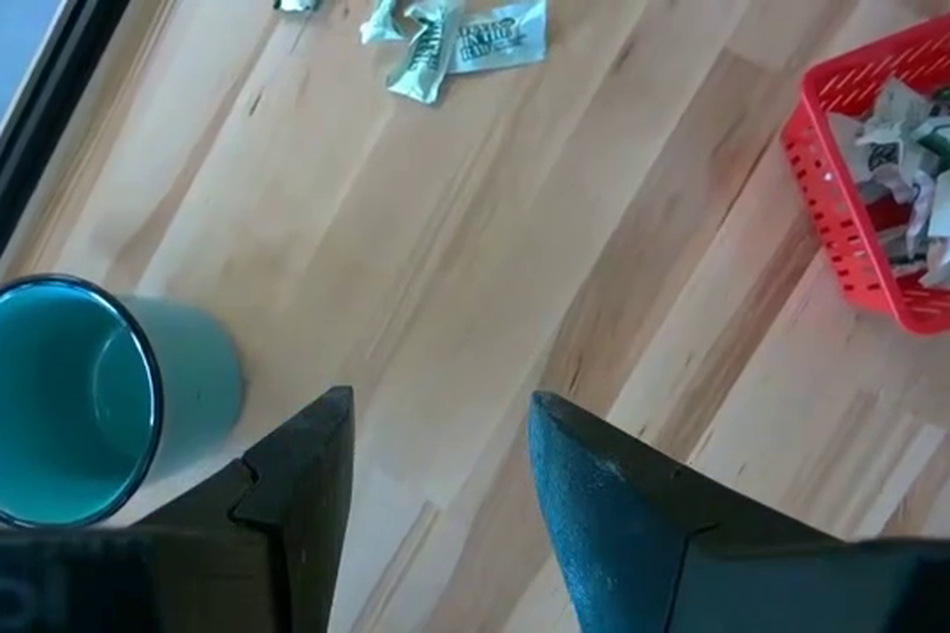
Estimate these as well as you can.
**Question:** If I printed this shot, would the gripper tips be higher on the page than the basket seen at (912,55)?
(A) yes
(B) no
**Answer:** B

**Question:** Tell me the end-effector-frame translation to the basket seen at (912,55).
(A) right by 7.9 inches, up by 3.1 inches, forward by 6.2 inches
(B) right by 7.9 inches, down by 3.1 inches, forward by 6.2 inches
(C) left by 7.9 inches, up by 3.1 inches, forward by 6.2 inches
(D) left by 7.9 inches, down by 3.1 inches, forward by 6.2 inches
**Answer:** A

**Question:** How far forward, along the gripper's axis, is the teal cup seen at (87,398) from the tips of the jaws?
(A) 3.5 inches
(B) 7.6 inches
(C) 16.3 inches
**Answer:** B

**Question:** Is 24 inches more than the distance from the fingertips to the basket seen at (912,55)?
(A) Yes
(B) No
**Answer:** A

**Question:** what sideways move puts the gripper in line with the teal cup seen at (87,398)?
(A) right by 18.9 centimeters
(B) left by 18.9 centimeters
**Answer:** B

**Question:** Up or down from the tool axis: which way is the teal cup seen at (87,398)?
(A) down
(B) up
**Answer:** A

